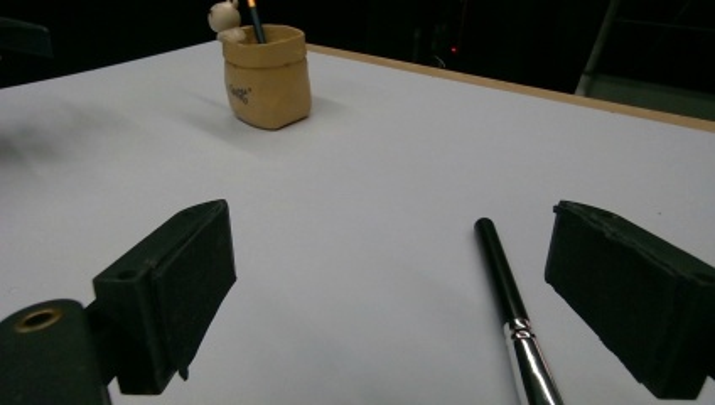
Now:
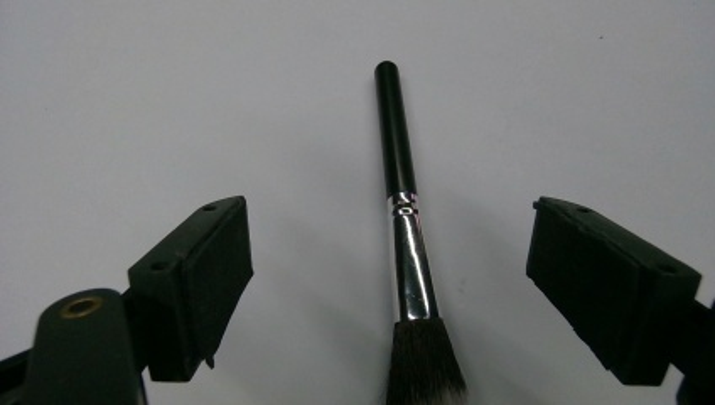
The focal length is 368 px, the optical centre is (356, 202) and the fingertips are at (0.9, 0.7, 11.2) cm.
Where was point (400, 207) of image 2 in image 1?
[517, 331]
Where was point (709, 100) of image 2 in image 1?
out of view
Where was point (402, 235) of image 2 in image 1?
[524, 357]
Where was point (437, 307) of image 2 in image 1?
out of view
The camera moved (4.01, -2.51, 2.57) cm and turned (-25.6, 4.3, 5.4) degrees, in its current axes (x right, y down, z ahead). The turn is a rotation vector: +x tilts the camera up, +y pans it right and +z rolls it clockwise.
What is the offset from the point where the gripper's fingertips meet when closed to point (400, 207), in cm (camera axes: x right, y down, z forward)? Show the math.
Match in image 1: (517, 331)
Lens distortion: small
Corrected for the turn = (517, 331) rotated by (25.6, -4.3, -5.4) degrees = (482, 147)
Disparity in x = 482 - 400 = 82 px
Pixels from centre = 482 - 356 = 126 px
Depth = (focal length · move right - pixels from centre · move ahead) / disparity = (368 · 4.01 - 126 · 2.57) / 82 = (1475.68 - 323.82) / 82 = 1151.86 / 82 = 14.0 cm
Right of the camera = (x - centre x) · depth / focal length = (400 - 356) · 14.0 / 368 = 1.7 cm
Down from the camera = (y - centre y) · depth / focal length = (207 - 202) · 14.0 / 368 = 0.2 cm
Offset = (right, down, depth) - fingertips = (1.7, 0.2, 14.0) - (0.9, 0.7, 11.2) = (0.8, -0.5, 2.8) cm
Between the fingers? no
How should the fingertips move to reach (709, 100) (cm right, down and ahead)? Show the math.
Match in image 1: out of view, so can't triangulate
Depth ≈ 16.9 cm
Right of the camera = (x - centre x) · depth / focal length = (709 - 356) · 16.9 / 368 = 16.2 cm
Down from the camera = (y - centre y) · depth / focal length = (100 - 202) · 16.9 / 368 = -4.7 cm
Offset = (right, down, depth) - fingertips = (16.2, -4.7, 16.9) - (0.9, 0.7, 11.2) = (15.3, -5.4, 5.7) cm
Between the fingers? no
